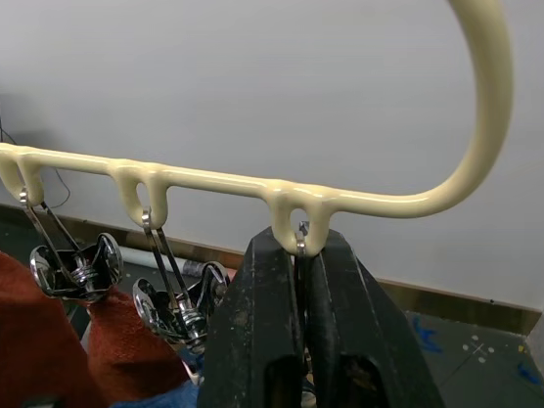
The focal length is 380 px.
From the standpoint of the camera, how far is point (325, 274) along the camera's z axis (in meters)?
0.07

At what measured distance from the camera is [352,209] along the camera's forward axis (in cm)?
7.7

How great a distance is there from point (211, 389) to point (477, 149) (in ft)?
0.20

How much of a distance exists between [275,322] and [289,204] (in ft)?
0.08

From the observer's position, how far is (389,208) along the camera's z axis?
7.4 cm

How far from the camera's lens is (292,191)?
8.0cm

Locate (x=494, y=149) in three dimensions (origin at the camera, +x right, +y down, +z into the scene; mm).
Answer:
(39, -10, 68)

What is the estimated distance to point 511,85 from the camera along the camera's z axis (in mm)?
66

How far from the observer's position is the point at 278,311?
0.07 metres

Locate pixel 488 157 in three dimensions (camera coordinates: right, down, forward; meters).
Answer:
(0.038, -0.008, 0.068)

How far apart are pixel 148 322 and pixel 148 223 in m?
0.04

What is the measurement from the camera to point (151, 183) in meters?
0.09

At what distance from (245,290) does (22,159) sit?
0.07 metres

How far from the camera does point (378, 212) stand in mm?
75

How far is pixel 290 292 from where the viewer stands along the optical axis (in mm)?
70

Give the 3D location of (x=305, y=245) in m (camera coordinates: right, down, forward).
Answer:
(0.007, 0.009, 0.082)

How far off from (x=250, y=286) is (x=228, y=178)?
0.084ft
